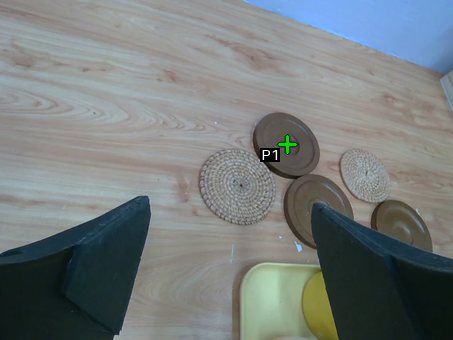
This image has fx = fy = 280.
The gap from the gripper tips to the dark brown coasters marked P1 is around two hundred ninety-one millimetres.
